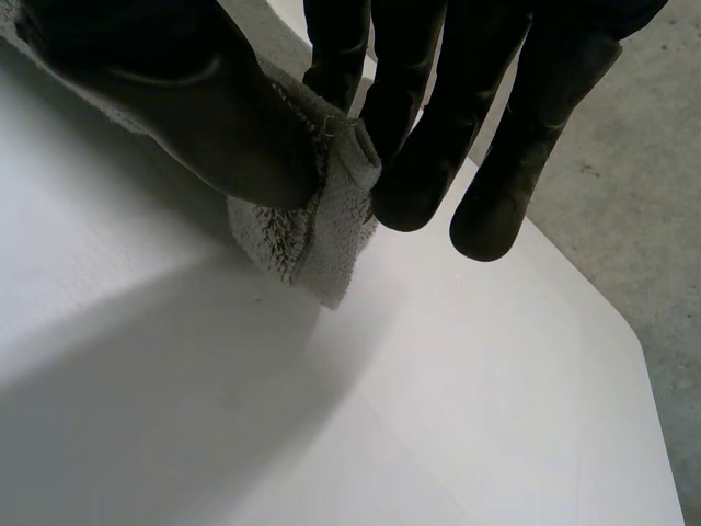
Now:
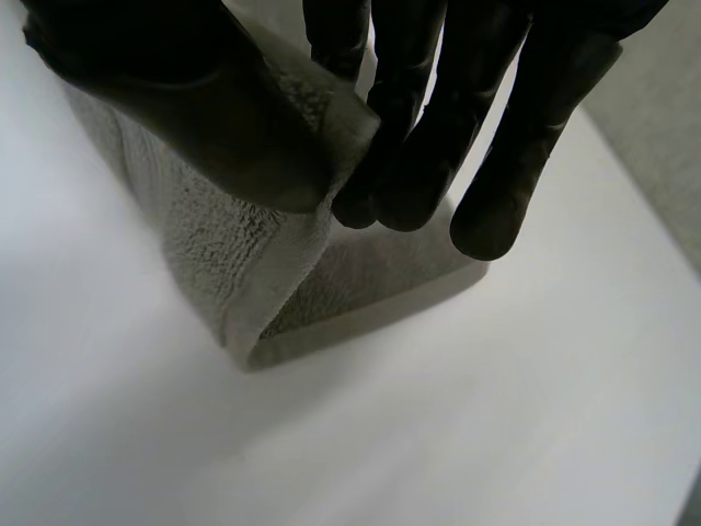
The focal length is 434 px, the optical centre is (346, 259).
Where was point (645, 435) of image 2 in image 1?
[626, 434]
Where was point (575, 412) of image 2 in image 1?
[578, 431]
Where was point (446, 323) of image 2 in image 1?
[446, 368]
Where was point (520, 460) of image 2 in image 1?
[567, 508]
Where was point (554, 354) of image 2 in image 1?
[538, 374]
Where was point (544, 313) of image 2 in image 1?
[514, 333]
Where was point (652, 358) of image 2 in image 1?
[595, 356]
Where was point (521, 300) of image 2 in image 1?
[492, 324]
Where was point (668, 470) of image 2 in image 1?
[653, 463]
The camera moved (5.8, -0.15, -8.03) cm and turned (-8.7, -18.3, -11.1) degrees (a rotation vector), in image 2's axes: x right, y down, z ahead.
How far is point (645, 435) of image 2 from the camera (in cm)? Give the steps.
Match in image 1: (626, 434)
Lens distortion: small
Corrected for the turn = (626, 434) rotated by (8.7, 18.3, 11.1) degrees = (802, 477)
Disparity in x = 802 − 645 = 157 px
Pixels from centre = 802 − 346 = 456 px
Depth = (focal length × move right − pixels from centre × move ahead) ÷ disparity = (434 × 5.8 − 456 × (-8.03)) ÷ 157 = (2517.2 − (-3661.68)) ÷ 157 = 6178.88 ÷ 157 = 39.4 cm
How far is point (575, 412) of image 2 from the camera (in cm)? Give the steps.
Match in image 1: (578, 431)
Lens distortion: small
Corrected for the turn = (578, 431) rotated by (8.7, 18.3, 11.1) degrees = (733, 453)
Disparity in x = 733 − 575 = 158 px
Pixels from centre = 733 − 346 = 387 px
Depth = (focal length × move right − pixels from centre × move ahead) ÷ disparity = (434 × 5.8 − 387 × (-8.03)) ÷ 158 = (2517.2 − (-3107.61)) ÷ 158 = 5624.81 ÷ 158 = 35.6 cm
